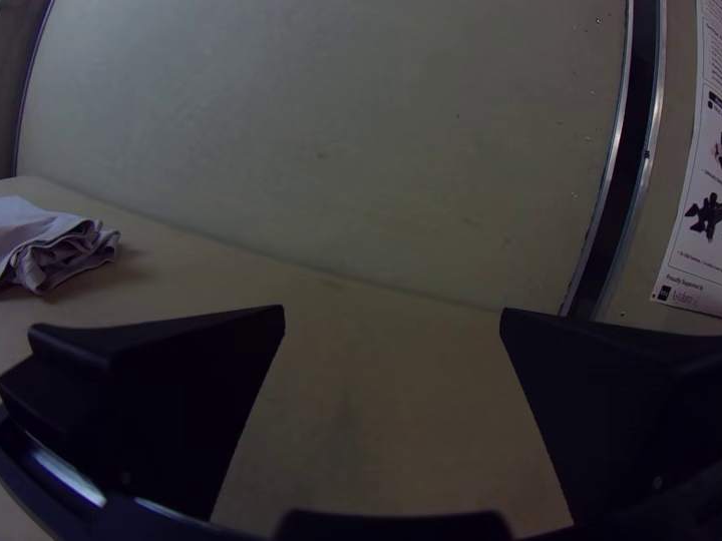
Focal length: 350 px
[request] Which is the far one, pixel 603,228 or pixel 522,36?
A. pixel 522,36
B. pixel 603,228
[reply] B
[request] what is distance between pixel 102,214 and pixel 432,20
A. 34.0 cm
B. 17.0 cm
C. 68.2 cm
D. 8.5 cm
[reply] C
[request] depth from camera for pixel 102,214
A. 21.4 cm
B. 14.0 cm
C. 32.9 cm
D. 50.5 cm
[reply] D
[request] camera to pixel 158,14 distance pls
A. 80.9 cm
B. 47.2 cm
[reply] B
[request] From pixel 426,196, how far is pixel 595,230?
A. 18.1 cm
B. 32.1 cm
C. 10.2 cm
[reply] B
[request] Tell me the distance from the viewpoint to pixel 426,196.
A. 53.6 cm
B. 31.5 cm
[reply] A
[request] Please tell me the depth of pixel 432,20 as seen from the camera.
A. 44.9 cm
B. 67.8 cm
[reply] A
